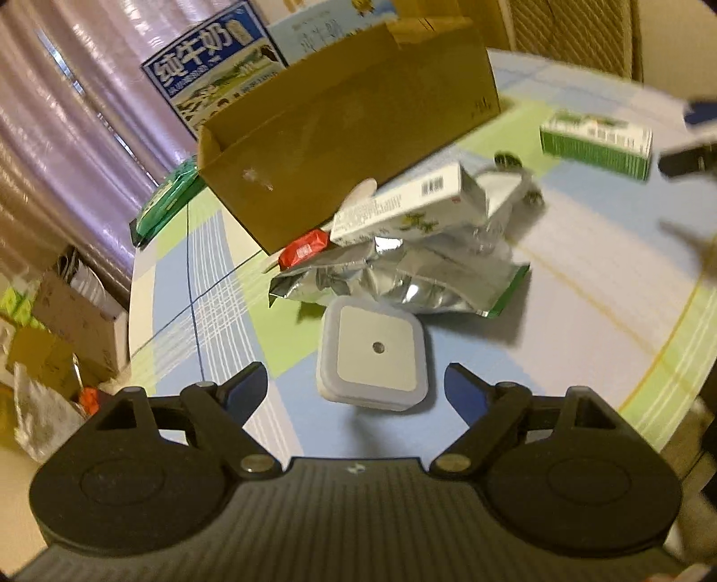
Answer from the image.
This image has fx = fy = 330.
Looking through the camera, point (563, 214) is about 9.3 in away.
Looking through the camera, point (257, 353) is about 11.3 in away.
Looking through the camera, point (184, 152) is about 51.1 in away.
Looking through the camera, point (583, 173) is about 9.8 in away.
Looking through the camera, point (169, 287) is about 16.8 in away.
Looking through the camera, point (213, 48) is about 17.4 in away.
